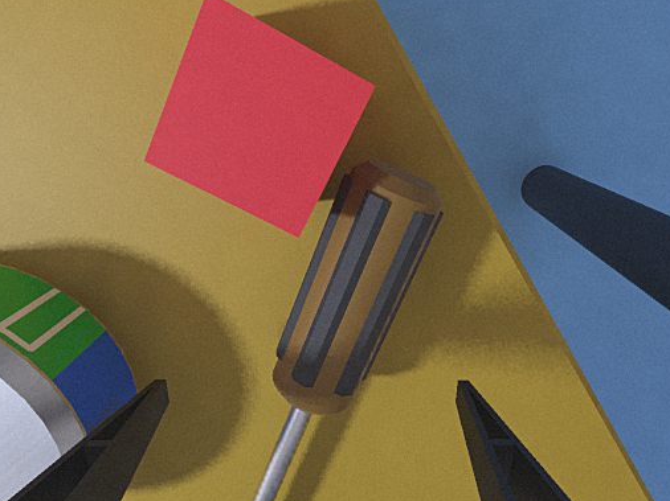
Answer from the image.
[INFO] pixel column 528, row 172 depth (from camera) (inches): 36.4
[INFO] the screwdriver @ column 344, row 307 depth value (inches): 4.5
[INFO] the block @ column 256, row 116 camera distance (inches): 3.7
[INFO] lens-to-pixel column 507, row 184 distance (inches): 36.8
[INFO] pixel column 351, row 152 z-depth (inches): 5.0
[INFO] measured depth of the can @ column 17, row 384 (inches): 4.5
